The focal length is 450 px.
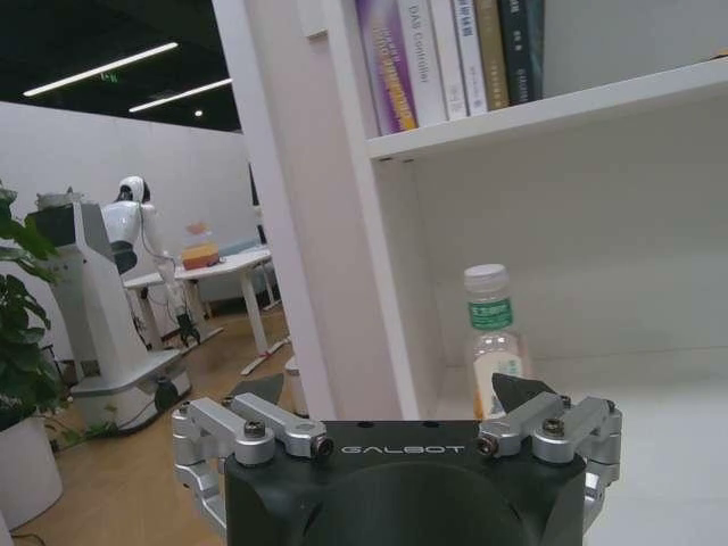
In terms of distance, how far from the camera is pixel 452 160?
2.091 ft

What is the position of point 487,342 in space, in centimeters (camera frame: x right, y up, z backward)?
(11.7, -6.2, -42.8)

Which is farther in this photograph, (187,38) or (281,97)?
(187,38)

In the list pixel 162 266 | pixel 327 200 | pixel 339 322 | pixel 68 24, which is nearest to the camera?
pixel 327 200

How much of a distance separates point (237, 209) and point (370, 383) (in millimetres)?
5058

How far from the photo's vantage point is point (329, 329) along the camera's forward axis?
0.771 meters

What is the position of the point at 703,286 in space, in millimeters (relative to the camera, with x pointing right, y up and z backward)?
(452, -10, -590)

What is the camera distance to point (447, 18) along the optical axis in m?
0.436

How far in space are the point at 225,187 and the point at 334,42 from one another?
529.7 cm

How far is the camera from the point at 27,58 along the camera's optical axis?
18.002ft

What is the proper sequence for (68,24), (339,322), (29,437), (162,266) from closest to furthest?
1. (339,322)
2. (29,437)
3. (162,266)
4. (68,24)

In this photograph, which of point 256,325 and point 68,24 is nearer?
point 256,325

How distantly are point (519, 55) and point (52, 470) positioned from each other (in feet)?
7.842

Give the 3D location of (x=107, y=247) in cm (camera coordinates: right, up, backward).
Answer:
(-140.6, 16.9, -242.7)

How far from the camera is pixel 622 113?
0.476 m

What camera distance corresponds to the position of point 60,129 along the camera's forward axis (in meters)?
3.883

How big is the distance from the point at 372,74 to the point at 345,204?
259 millimetres

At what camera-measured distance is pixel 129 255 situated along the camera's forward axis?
2656 millimetres

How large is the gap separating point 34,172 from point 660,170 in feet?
14.539

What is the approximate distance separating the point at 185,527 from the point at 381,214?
1.635m

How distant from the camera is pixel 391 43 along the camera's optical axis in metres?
0.461

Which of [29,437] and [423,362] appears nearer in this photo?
[423,362]

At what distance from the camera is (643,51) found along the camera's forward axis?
0.553 meters
